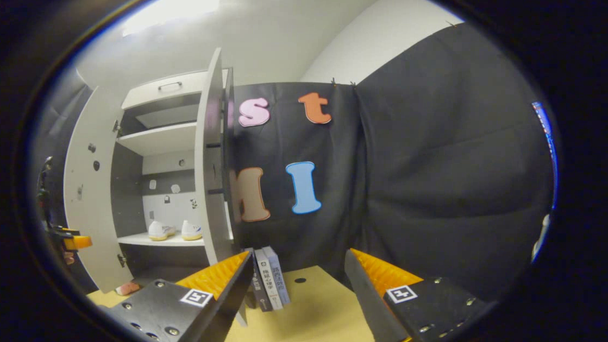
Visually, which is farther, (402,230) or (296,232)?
(296,232)

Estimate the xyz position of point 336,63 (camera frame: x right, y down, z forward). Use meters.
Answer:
(0.329, -1.207, 1.398)

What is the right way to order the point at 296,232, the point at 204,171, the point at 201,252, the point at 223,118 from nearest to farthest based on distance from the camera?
the point at 204,171 → the point at 223,118 → the point at 201,252 → the point at 296,232

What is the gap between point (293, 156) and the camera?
943 millimetres

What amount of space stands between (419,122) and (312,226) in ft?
2.630

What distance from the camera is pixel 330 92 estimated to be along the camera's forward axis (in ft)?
3.614

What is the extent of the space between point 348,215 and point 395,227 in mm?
284

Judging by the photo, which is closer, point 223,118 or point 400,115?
point 223,118

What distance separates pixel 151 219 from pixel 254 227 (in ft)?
1.776

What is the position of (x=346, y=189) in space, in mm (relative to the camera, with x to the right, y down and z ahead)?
(239, 113, 939)

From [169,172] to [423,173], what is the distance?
1.162 meters

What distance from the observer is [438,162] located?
567mm

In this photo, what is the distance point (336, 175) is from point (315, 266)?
0.599m

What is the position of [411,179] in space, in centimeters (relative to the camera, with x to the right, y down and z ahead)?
(50.3, 4.0, 70.3)

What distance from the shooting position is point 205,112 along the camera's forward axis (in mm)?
265

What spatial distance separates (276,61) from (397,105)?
186.2 centimetres

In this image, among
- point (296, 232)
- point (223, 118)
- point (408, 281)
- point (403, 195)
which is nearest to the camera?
point (408, 281)

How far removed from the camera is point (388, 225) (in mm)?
797

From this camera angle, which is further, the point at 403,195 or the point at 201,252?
the point at 403,195

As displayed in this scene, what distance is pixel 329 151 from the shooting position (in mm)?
989

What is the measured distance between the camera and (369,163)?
3.278 feet

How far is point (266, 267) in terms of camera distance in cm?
44.5

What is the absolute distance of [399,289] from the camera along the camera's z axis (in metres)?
0.062
